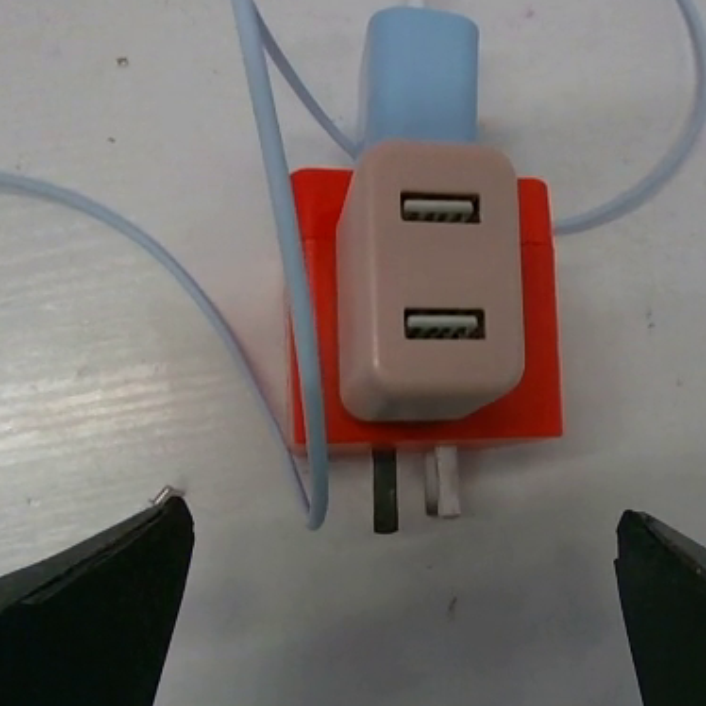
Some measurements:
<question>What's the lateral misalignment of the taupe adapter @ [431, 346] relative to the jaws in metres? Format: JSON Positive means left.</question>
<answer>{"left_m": -0.006}</answer>
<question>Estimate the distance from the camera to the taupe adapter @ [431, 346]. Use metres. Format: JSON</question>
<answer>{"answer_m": 0.110}</answer>
